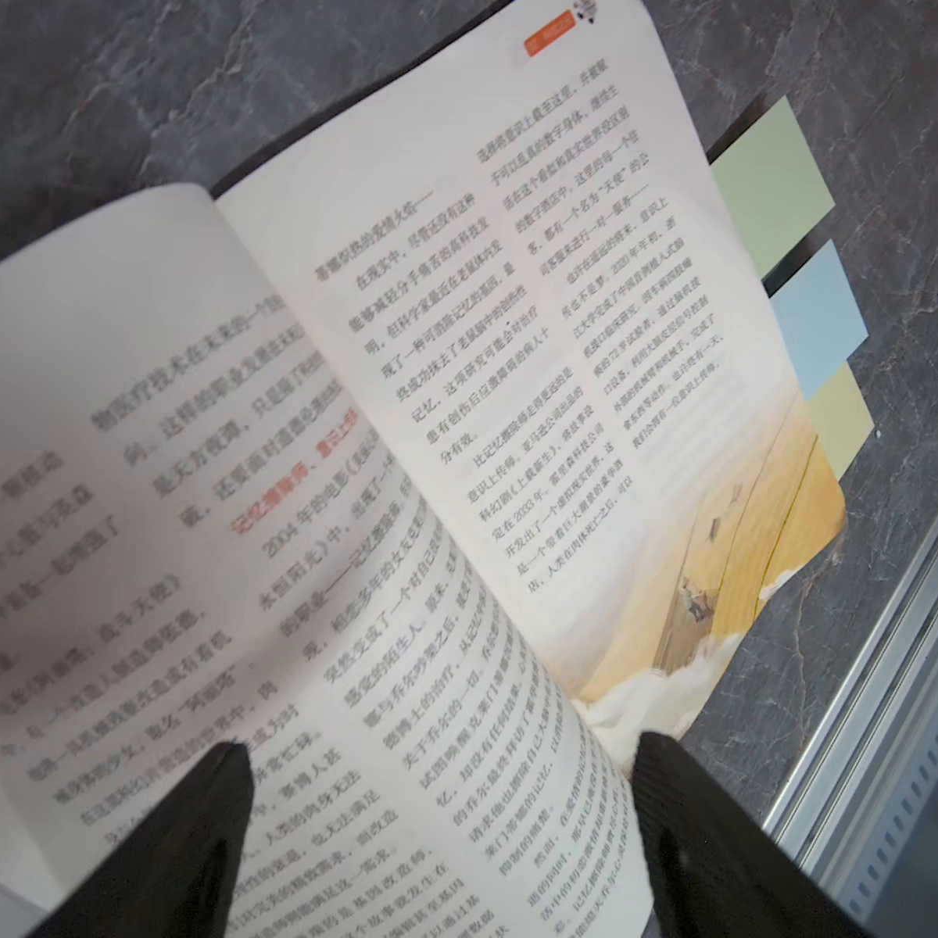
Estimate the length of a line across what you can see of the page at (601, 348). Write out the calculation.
Physical span ~ 25.8 cm
Edge pixels: (406, 74), (774, 590)
Span in the image = sqrt((774 - 406)**2 + (590 - 74)**2) = 634 px
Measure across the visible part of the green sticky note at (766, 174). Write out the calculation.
Physical span ~ 5.1 cm
Edge pixels: (747, 130), (797, 243)
Span in the image = sqrt((797 - 747)**2 + (243 - 130)**2) = 124 px
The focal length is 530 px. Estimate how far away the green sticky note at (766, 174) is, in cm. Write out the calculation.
Distance from the camera = focal length * physical span / span in the image = 530 * 5.1 / 124 = 21.8 cm
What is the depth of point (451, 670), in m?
0.151
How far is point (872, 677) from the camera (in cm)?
30.3
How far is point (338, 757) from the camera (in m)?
0.138
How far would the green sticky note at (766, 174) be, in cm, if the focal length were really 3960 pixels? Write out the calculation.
Distance from the camera = focal length * physical span / span in the image = 3960 * 5.1 / 124 = 162.9 cm
